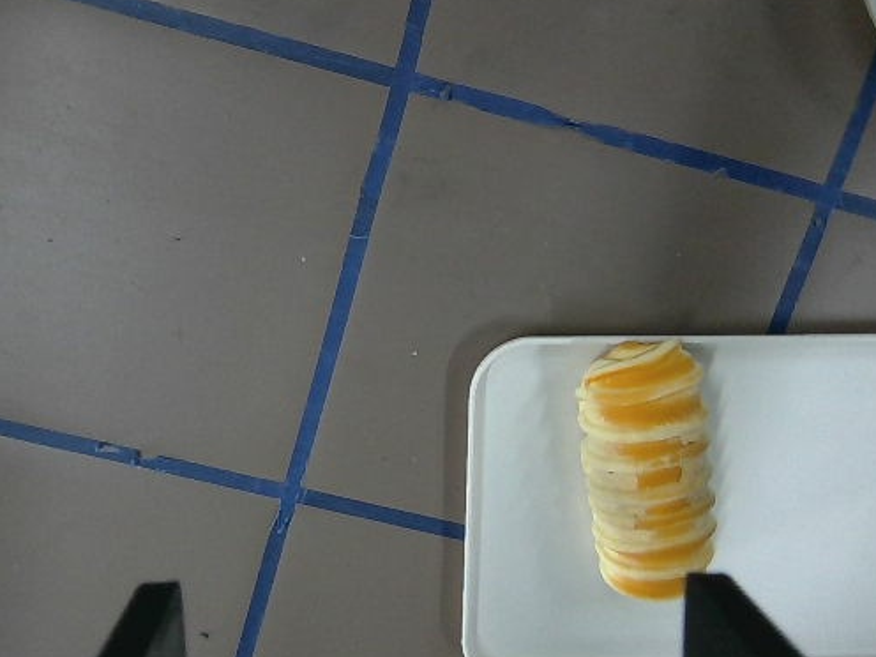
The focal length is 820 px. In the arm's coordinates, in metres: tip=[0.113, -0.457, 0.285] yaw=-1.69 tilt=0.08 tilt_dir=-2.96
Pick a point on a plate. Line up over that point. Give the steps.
Plate: at (816, 417)
Spot straight below the gripper: (378, 308)
Gap right in the image ≈ 0.245 m
Gap up in the image ≈ -0.069 m
Image right, in the arm's axes = (cos(yaw), sin(yaw)) = (cos(-1.69), sin(-1.69)) = (-0.119, -0.993)
Image up, in the arm's axes = (-sin(yaw), cos(yaw)) = (0.993, -0.119)
Move = gap right * image right + gap up * image up = 0.245 * (-0.119, -0.993) + (-0.069) * (0.993, -0.119) = (-0.098, -0.235) m
Goal = tip + move = (0.113, -0.457) + (-0.098, -0.235) = (0.015, -0.692) m
Distance to move = sqrt((-0.098)^2 + (-0.235)^2) = 0.255 m
Lined up before the move (within 0.02 m)? 0.255 >= 0.02, so no
